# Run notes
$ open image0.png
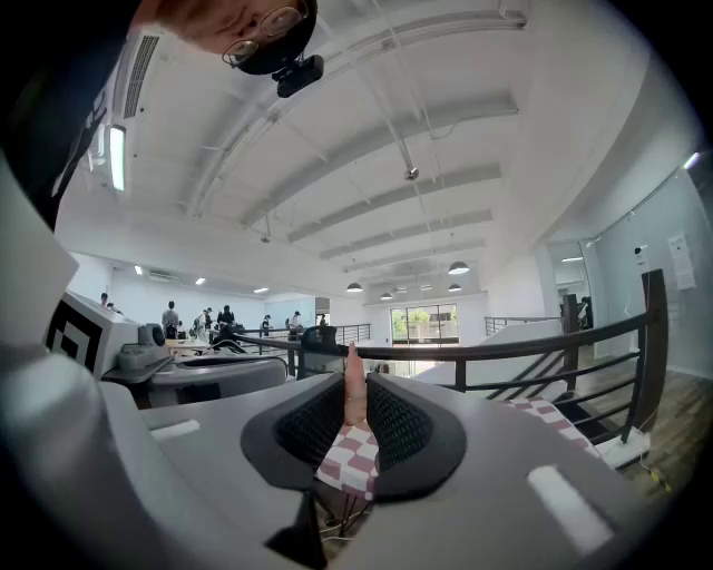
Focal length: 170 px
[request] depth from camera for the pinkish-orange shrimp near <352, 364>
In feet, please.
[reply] Estimated at 0.4 feet.
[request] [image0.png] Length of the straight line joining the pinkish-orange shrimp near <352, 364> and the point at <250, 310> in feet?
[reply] Just about 22.2 feet.
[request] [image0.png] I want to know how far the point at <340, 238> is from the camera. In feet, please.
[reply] The camera is 16.4 feet from the point at <340, 238>.
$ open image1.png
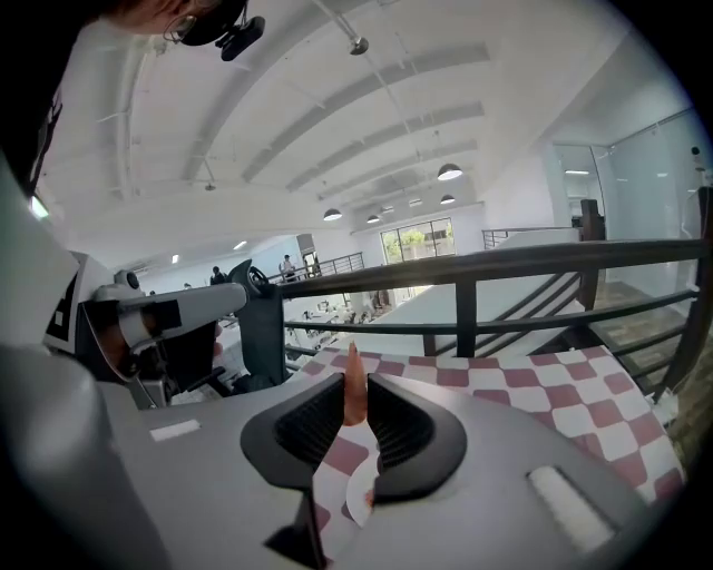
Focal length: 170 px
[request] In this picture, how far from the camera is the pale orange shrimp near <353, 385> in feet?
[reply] About 0.3 feet.
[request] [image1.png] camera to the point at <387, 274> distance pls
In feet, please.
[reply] I'd estimate 1.7 feet.
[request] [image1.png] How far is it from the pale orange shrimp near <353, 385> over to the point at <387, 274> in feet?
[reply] ~1.4 feet
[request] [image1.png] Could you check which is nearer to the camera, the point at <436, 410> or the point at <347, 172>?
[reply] Going with the point at <436, 410>.
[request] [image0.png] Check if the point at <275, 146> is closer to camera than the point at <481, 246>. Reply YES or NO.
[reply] YES
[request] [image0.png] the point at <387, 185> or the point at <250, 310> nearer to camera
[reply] That's the point at <387, 185>.
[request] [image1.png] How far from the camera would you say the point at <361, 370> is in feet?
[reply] 0.4 feet or so.
